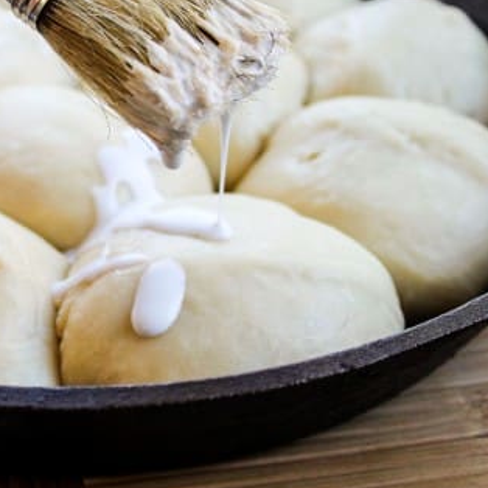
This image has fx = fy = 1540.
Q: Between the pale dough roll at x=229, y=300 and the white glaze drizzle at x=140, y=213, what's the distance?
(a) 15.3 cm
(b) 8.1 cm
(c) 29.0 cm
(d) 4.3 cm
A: d
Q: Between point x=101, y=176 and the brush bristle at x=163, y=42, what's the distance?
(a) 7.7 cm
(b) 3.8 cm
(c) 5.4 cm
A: a
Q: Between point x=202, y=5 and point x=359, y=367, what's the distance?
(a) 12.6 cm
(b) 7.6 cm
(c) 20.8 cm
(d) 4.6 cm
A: b
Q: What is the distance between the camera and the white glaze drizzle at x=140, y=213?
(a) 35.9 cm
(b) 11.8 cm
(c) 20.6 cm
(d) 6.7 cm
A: a
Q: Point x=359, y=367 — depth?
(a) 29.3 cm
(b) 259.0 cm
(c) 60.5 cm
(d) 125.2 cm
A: a
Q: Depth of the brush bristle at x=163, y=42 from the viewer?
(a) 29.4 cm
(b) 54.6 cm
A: a
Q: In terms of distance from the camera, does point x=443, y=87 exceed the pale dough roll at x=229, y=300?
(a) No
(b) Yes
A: b
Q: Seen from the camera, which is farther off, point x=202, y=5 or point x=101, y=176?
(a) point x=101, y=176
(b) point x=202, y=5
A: a
